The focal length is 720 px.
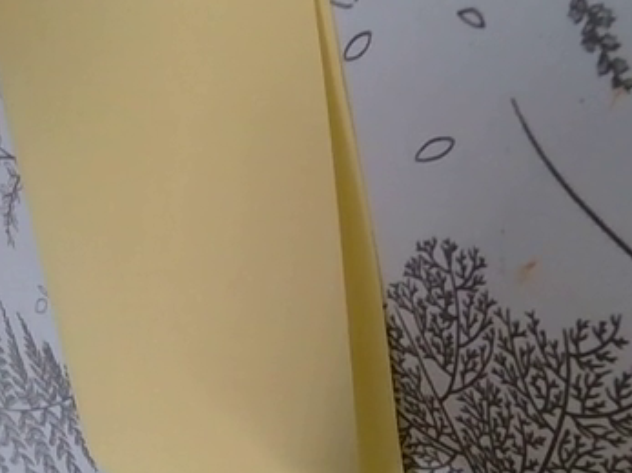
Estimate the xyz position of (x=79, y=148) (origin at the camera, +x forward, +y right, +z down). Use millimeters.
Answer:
(141, -46, -17)

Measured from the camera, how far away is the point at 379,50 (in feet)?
0.271

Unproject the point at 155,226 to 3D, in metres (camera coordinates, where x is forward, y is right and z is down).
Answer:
(0.129, -0.029, -0.002)

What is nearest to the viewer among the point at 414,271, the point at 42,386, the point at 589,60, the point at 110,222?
the point at 589,60

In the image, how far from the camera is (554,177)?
0.071 metres

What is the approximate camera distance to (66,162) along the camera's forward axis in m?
0.147

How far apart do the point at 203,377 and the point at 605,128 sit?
0.088 m

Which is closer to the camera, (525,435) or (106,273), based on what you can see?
(525,435)

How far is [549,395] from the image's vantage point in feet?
0.258

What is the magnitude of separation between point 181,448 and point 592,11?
0.116m

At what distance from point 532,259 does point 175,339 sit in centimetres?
7.9

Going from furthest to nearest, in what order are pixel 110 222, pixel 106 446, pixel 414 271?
pixel 106 446, pixel 110 222, pixel 414 271

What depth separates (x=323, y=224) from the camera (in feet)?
0.318

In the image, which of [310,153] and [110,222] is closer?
[310,153]

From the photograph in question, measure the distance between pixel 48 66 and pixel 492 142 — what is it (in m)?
0.099

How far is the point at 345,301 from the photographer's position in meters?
0.098

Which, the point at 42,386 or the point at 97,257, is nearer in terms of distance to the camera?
the point at 97,257

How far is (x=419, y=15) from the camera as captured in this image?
0.077m

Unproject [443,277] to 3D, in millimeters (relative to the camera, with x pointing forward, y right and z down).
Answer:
(85, 15, 5)

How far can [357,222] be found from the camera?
3.64 inches

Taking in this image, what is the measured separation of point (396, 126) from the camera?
8.4cm
